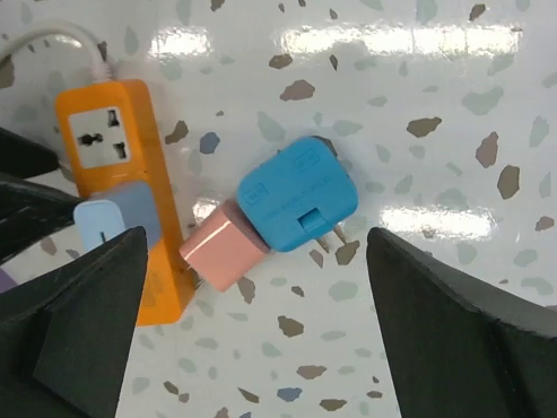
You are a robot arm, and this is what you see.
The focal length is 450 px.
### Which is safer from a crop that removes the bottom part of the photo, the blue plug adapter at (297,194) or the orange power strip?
The orange power strip.

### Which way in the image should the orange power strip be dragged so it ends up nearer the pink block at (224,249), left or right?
Right.

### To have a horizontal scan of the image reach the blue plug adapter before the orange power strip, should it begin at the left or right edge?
Right.

